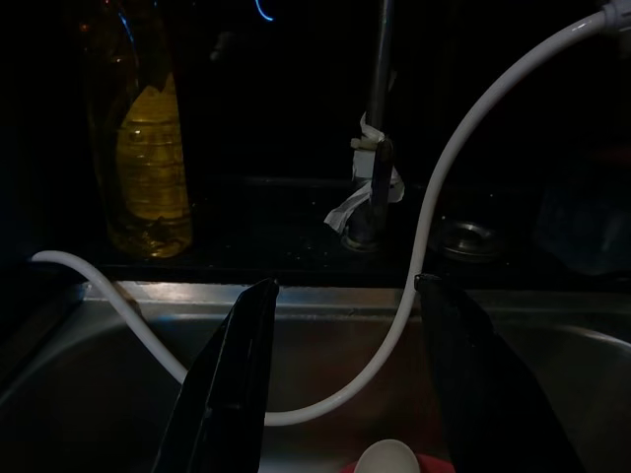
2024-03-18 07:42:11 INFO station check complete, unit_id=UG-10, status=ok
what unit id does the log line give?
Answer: UG-10
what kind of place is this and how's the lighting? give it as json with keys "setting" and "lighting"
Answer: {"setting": "metal sink", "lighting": "dim"}
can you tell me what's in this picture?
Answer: a dimly lit view of a metal sink with a white hose or cable looping across it, a bottle of yellow liquid behind it, and two dark gripper fingers in front.
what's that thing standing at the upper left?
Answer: a clear bottle of yellow liquid
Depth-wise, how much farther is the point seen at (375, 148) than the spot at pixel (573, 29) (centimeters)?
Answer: 10 cm
